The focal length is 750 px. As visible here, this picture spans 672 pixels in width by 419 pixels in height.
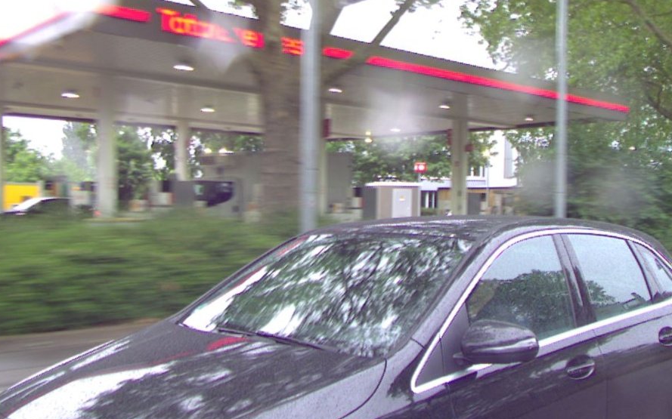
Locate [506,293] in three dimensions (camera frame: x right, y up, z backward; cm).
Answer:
(84, -40, -381)

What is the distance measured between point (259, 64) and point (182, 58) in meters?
4.63

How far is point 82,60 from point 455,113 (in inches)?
636

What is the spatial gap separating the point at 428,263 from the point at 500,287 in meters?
0.71

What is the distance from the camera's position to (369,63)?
66.6 feet

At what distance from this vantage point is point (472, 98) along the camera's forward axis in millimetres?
26467

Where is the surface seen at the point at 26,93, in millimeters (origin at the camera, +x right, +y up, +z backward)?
(-10656, 3864, -25120)

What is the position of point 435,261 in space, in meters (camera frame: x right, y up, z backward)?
(0.57, -0.29, -4.42)

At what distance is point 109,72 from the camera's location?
20.2 m

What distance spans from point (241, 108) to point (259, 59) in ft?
47.0

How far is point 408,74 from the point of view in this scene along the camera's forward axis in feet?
70.4

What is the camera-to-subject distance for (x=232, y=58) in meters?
19.1

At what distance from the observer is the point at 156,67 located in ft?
66.4

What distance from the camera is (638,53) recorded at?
37.7 meters

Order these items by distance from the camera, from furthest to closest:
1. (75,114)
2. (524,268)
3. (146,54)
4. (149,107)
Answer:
(75,114)
(149,107)
(146,54)
(524,268)

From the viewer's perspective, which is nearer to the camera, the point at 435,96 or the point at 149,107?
the point at 435,96

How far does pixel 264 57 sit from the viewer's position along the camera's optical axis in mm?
15234

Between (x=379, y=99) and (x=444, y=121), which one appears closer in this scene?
(x=379, y=99)

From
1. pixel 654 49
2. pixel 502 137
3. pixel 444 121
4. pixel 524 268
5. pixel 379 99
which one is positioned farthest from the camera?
pixel 502 137

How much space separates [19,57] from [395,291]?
16579mm

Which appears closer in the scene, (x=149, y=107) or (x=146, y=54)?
(x=146, y=54)

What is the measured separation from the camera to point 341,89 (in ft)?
79.9

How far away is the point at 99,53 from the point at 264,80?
5486mm
